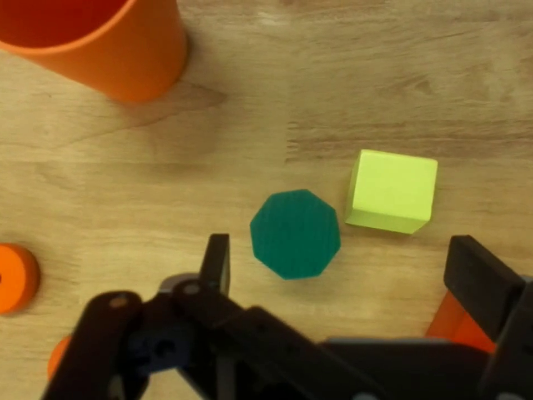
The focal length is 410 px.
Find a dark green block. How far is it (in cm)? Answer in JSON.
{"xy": [293, 225], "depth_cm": 17.1}
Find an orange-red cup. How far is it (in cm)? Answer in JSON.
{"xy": [107, 42], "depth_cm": 14.5}
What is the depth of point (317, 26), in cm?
21.8
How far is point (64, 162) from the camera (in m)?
0.225
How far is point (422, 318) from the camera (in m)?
0.201
